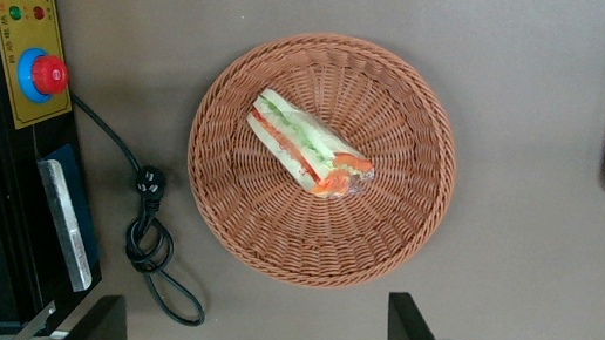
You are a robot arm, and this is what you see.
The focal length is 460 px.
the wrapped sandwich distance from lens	42 cm
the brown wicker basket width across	29 cm
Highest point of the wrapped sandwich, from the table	13 cm
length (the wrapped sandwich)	15 cm
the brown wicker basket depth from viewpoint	52 cm
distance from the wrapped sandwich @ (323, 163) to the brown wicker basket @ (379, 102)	13 cm
